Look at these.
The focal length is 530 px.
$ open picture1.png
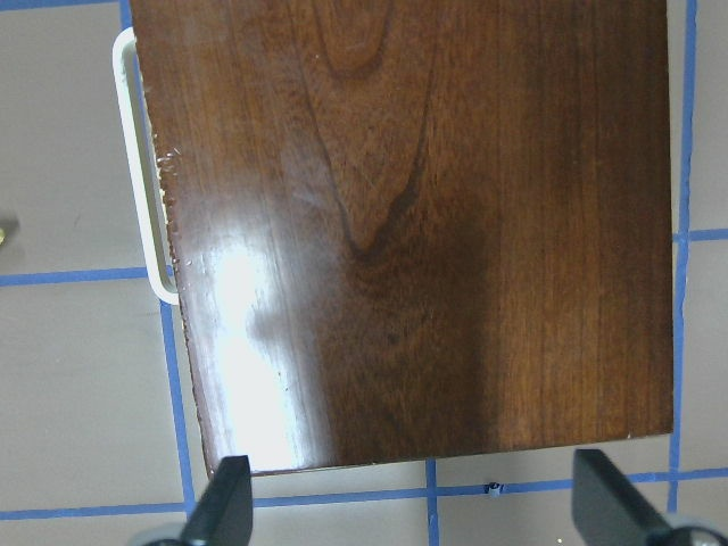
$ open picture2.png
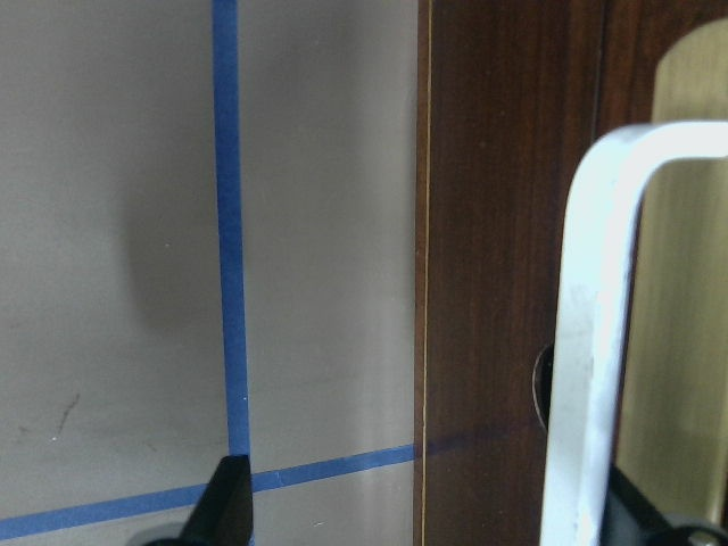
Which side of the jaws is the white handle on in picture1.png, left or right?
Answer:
left
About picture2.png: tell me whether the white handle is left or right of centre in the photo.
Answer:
right
